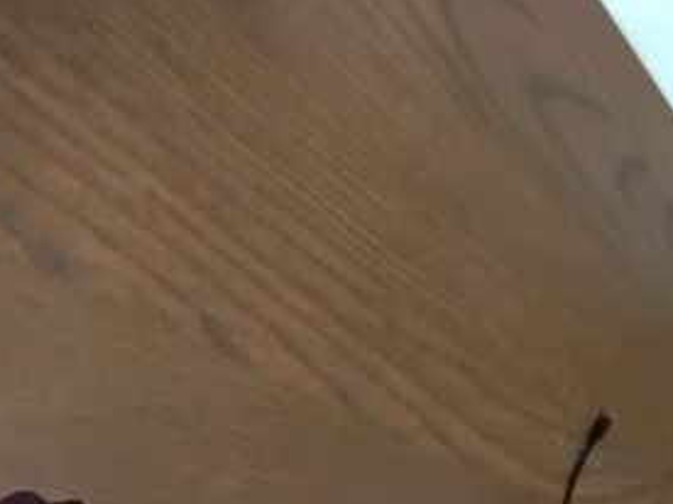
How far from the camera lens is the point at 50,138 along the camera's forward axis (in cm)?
32.3

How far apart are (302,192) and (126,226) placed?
0.093 m

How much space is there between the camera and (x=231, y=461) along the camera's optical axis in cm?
38.5

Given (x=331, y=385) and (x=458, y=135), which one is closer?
(x=331, y=385)

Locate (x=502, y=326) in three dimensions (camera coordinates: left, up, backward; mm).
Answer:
(-111, -50, -519)

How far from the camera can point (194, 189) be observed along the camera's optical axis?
364 millimetres

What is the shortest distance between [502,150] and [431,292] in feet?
0.361

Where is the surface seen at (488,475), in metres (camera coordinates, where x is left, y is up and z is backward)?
(-0.101, -0.149, -0.518)

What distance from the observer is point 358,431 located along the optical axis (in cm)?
43.8

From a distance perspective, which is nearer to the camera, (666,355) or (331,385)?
(331,385)

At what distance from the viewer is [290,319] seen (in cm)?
40.3

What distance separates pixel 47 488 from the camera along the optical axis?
0.330m

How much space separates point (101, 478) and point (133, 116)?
0.150 metres

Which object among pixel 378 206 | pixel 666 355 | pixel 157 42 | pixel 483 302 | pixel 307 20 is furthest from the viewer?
pixel 666 355

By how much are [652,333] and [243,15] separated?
46.2cm

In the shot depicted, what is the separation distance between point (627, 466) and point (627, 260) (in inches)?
6.98

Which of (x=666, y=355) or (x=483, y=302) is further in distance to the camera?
(x=666, y=355)

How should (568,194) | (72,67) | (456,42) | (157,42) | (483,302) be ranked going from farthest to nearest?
(568,194), (483,302), (456,42), (157,42), (72,67)

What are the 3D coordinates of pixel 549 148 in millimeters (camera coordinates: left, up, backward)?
(-149, 73, -542)

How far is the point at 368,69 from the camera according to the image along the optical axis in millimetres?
426

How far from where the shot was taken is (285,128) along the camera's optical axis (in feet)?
1.292

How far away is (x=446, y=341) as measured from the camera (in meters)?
0.482

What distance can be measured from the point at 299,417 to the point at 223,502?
55 millimetres
